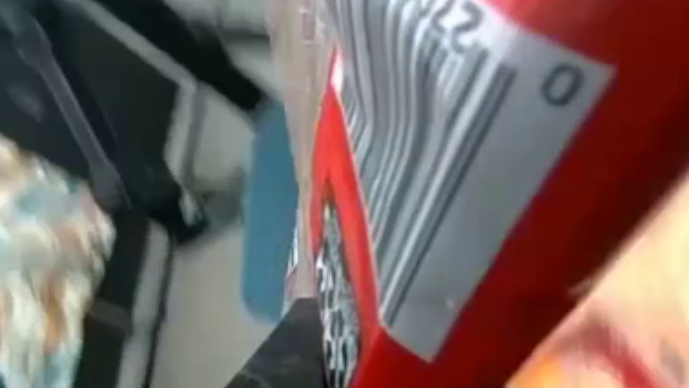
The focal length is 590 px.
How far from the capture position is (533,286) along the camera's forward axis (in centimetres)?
5.2

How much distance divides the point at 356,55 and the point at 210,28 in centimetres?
54.1

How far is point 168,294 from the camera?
2.584 meters

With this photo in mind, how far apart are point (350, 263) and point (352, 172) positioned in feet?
0.038

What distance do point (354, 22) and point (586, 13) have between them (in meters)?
0.034

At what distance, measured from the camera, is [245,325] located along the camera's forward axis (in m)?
2.083

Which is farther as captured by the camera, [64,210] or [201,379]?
[64,210]

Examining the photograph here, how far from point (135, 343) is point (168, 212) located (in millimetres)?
1902

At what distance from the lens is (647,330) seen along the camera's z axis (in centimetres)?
39.9

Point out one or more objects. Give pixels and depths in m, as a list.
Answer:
- bag [507,163]: 0.048 m

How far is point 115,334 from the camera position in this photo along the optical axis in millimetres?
2402

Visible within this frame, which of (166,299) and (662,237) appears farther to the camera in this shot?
(166,299)

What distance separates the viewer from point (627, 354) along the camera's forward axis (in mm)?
385

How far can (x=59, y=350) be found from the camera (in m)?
2.134

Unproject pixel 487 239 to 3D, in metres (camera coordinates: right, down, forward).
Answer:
(0.012, 0.004, 0.051)

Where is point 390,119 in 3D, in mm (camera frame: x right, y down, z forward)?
(5, -8, 62)

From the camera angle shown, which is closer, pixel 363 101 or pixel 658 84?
pixel 658 84

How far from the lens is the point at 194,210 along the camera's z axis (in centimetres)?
81.1
